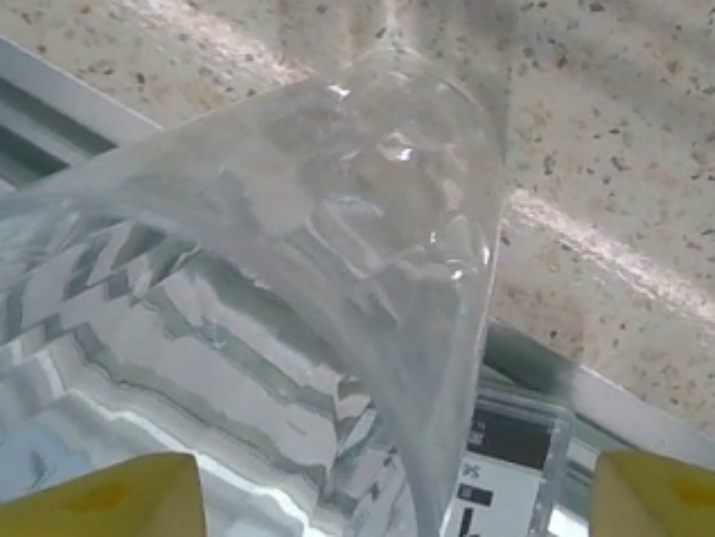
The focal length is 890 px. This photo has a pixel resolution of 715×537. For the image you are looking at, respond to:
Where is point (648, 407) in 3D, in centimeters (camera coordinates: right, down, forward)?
(8.1, 3.8, 24.7)

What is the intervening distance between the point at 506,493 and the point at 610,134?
0.349 ft

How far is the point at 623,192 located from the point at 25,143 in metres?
0.179

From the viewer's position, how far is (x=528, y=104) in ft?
0.729

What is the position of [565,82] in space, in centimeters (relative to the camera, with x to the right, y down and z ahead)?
(5.2, -4.7, 21.7)

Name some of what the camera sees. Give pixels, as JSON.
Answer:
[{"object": "clear tumbler", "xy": [219, 386]}]

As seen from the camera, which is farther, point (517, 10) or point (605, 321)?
point (605, 321)

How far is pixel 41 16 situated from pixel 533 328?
167 millimetres

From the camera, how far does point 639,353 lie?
0.792 feet

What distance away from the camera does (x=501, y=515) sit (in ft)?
0.852

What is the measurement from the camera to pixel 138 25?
0.246 metres

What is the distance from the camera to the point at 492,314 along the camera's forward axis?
0.250 metres

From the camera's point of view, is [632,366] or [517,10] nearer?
[517,10]

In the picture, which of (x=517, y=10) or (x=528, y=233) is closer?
(x=517, y=10)

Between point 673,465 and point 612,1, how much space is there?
0.486 ft

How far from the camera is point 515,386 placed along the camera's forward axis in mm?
257

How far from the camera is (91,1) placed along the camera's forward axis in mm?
247

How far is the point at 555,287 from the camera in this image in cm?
24.1
